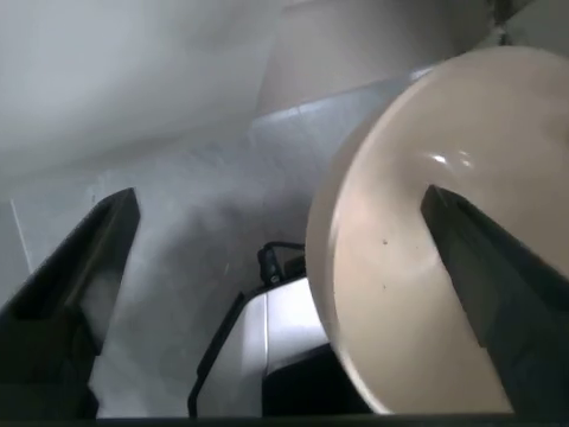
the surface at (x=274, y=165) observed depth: 757 millimetres
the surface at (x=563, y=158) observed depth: 194 millimetres
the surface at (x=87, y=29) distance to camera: 256 millimetres
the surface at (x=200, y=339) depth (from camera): 692 millimetres
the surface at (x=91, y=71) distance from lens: 309 millimetres
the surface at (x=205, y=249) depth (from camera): 710 millimetres
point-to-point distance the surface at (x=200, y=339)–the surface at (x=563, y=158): 631 millimetres
